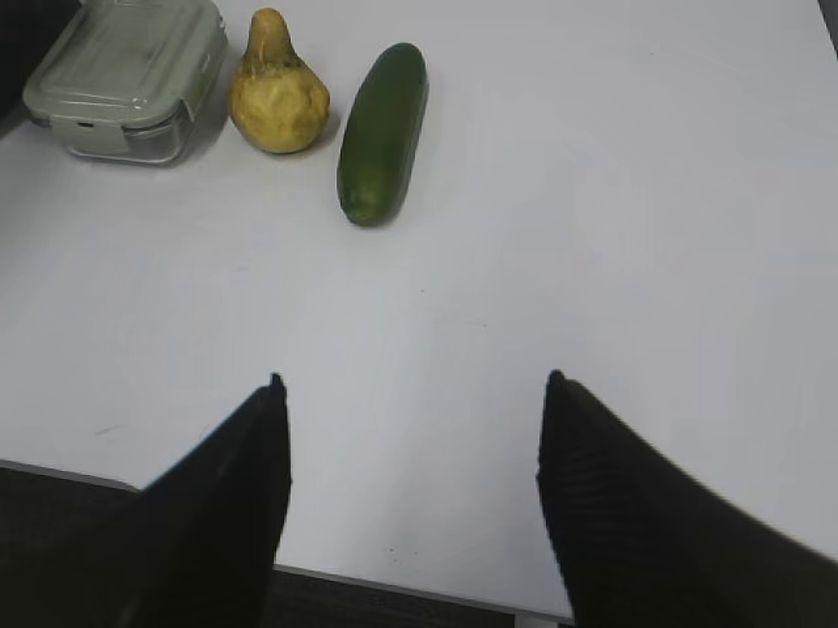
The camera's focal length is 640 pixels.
(1) Determine the vertical component, in the gripper camera image, of the lunch box at (x=128, y=76)'s offset from the gripper's pointing line.
Solution: Moving 2.7 centimeters up aligns it.
(2) Determine the vertical component, in the gripper camera image, of the pear at (x=278, y=92)'s offset from the gripper's pointing line.
Solution: Moving 1.8 centimeters up aligns it.
(3) Exercise: find the lateral displacement from the fingertips to the cucumber at (x=382, y=128).
Solution: I'd say 1.5 centimeters to the left.
(4) How far ahead of your fingertips is the pear at (x=278, y=92), counting only the way the gripper faces?
Solution: About 33.4 centimeters along the axis.
(5) Left or right: which way must the jaws travel to line up with the lunch box at (x=128, y=76)?
Solution: It's left for the lunch box at (x=128, y=76).
(6) How far does the camera sit from the lunch box at (x=128, y=76)?
Solution: I'd estimate 41.1 centimeters.
